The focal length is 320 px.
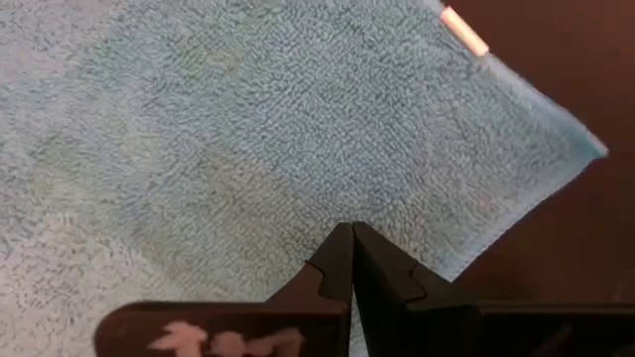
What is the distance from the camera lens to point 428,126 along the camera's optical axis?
4.52 inches

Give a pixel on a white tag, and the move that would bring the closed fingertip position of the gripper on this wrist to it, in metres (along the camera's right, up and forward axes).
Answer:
[462,31], offset (0.042, 0.073, 0.008)

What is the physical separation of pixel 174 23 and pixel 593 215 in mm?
169

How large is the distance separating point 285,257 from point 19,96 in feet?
0.411

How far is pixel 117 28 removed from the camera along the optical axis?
12.8 cm

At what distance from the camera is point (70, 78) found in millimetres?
127

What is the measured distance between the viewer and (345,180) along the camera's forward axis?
11.5cm

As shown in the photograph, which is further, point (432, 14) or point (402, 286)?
point (432, 14)

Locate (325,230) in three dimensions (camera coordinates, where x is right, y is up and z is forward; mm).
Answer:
(2, -18, 114)

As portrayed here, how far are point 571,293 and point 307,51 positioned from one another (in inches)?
4.90

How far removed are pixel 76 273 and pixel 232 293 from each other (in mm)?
60

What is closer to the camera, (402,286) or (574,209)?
(402,286)

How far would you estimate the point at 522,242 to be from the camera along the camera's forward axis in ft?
0.358

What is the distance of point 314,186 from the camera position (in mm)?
116

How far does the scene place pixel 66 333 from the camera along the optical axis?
117 millimetres

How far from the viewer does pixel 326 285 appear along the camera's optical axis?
0.063 metres

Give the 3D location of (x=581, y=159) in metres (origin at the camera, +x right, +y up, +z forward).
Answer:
(0.091, 0.007, 0.110)
